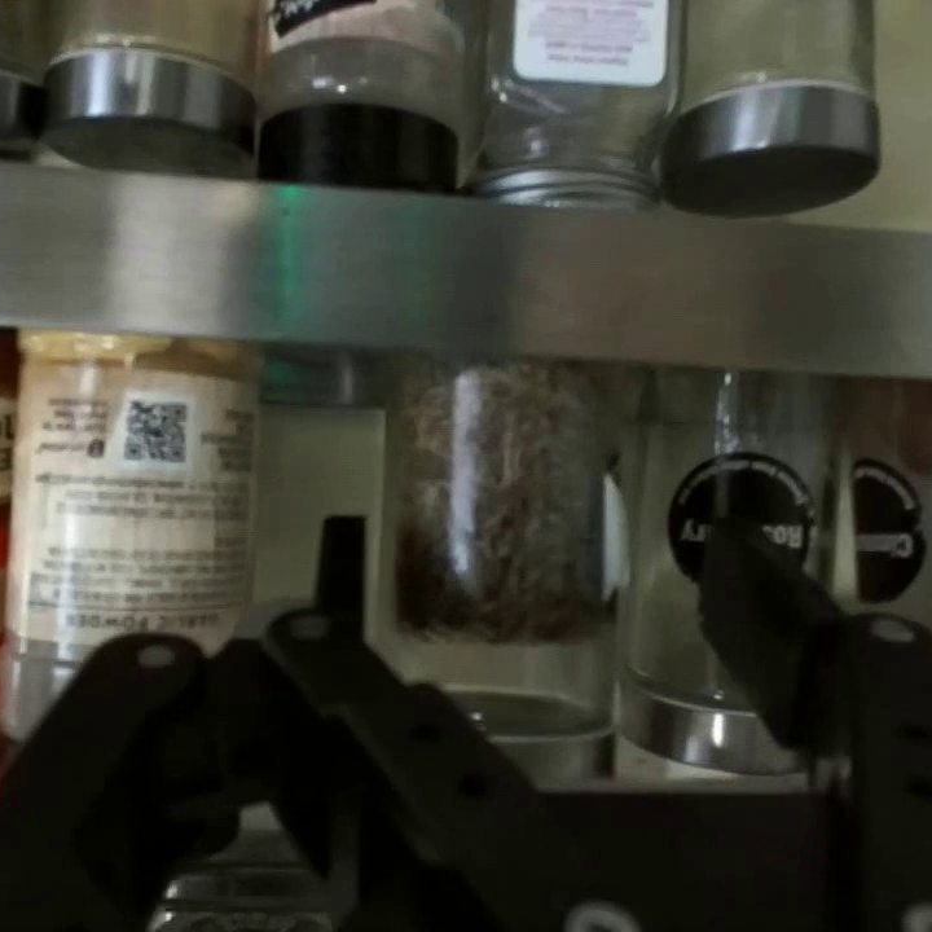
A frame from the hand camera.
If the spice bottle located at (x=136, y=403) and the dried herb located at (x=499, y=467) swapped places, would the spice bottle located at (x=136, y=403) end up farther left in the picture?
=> no
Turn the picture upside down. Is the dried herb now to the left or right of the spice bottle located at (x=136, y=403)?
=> left
